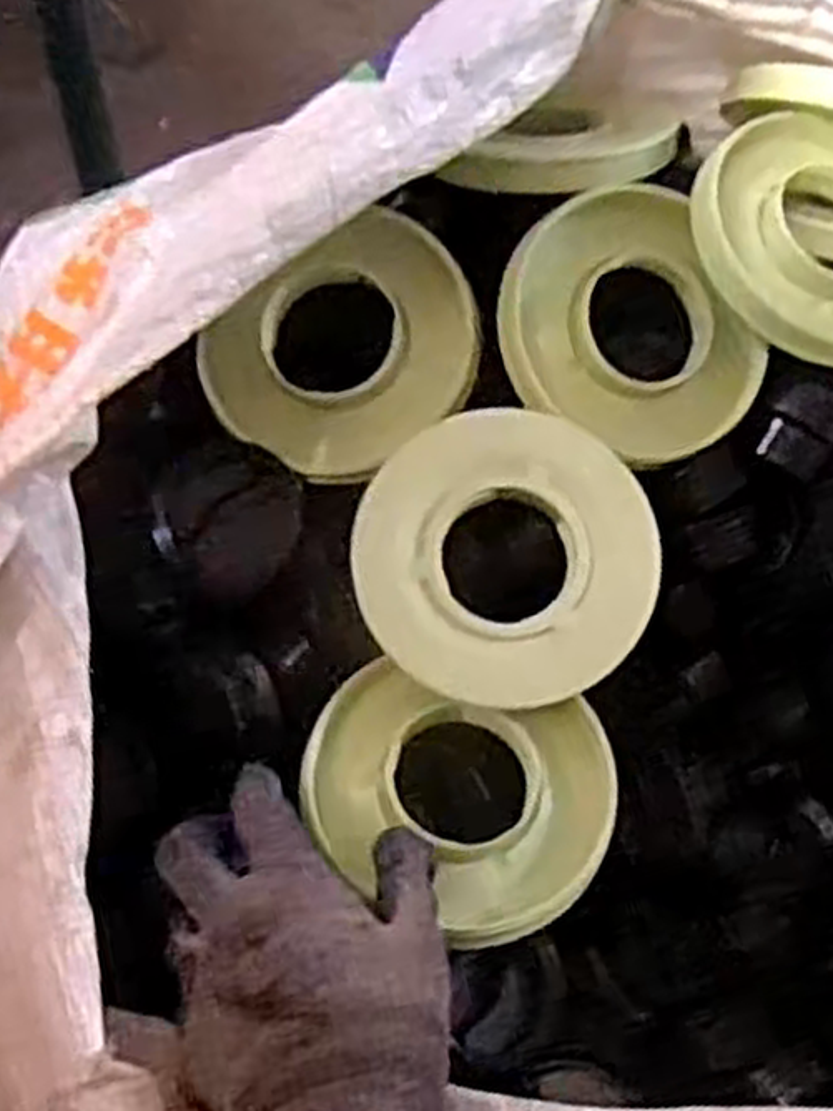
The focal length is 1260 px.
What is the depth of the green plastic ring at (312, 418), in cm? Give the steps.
Edge pixels: (230, 434), (456, 262)
Real size ~ 13.1 cm
Apparent size = sqrt((456 - 230)**2 + (434 - 262)**2) = 284 px
Depth = focal length * real size / apparent size = 1260 * 13.1 / 284 = 58.1 cm
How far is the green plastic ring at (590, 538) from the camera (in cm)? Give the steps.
Edge pixels: (348, 557), (662, 557)
Real size ~ 13.7 cm
Apparent size = 662 - 348 = 314 px
Depth = focal length * real size / apparent size = 1260 * 13.7 / 314 = 55.0 cm
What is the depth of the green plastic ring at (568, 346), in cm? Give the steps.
Edge pixels: (560, 205), (695, 454)
Real size ~ 13.1 cm
Apparent size = sqrt((695 - 560)**2 + (454 - 205)**2) = 283 px
Depth = focal length * real size / apparent size = 1260 * 13.1 / 283 = 58.3 cm
